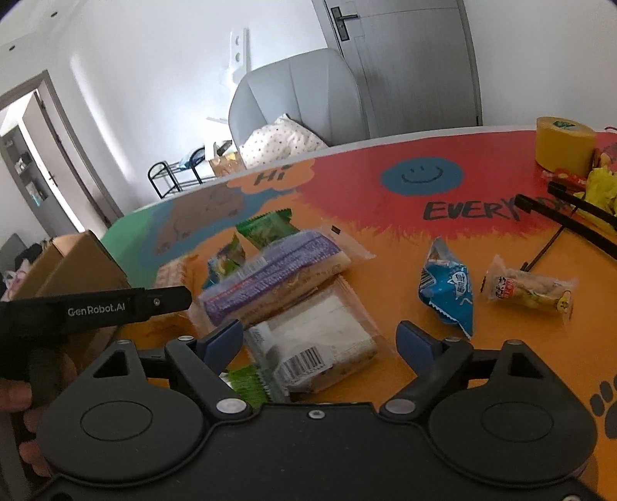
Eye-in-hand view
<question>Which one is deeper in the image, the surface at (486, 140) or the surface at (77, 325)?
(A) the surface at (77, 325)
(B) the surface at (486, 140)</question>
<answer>(B)</answer>
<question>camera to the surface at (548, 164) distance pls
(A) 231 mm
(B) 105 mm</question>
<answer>(A)</answer>
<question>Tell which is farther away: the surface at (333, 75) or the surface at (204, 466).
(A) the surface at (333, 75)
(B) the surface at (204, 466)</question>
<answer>(A)</answer>
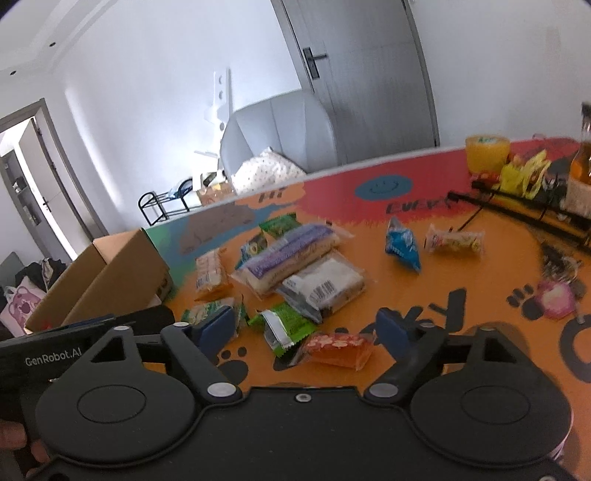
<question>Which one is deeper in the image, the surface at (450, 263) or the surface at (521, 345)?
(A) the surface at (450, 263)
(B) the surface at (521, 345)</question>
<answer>(A)</answer>
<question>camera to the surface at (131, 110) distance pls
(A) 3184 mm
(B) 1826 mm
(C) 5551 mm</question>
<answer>(B)</answer>
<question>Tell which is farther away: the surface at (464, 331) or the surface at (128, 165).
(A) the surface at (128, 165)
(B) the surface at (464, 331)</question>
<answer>(A)</answer>
